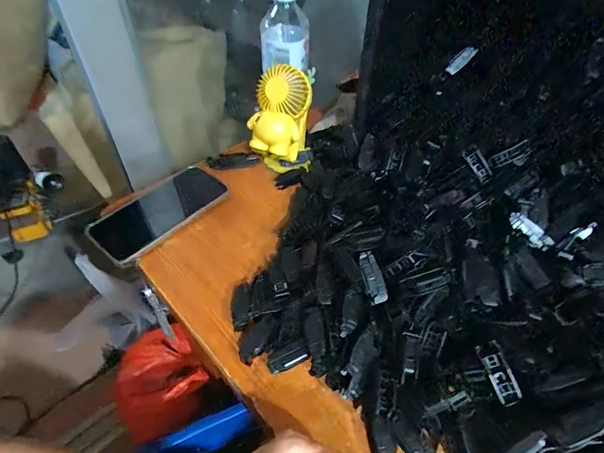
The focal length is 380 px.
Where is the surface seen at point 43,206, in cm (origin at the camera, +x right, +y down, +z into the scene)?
(-74.2, -5.7, 107.8)

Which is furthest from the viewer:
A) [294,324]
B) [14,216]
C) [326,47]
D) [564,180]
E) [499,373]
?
[326,47]

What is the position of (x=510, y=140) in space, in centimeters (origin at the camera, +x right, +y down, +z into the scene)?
(26.3, -10.8, 47.3)

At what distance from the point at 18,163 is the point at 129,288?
19.04 inches

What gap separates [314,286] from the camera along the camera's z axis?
371mm

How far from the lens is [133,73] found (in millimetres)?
723

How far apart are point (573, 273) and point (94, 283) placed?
955 mm

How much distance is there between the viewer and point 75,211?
3.632 feet

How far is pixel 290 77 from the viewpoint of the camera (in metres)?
0.44

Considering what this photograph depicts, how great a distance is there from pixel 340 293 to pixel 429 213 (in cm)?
12.9

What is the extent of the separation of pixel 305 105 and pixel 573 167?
32.3 cm

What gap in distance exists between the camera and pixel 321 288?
1.205ft

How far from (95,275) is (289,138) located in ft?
2.29

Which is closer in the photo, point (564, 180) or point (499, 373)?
point (499, 373)

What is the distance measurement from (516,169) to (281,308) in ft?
1.08

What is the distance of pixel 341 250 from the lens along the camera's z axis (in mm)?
375

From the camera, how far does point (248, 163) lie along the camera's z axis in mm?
556

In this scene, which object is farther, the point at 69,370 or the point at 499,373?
the point at 69,370

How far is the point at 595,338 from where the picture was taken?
294mm

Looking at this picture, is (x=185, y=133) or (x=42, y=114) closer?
(x=42, y=114)

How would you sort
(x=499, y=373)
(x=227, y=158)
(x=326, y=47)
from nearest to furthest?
(x=499, y=373), (x=227, y=158), (x=326, y=47)

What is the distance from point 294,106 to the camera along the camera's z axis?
47.0cm

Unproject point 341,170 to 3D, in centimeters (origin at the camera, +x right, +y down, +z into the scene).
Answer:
(5.2, -7.3, 48.9)
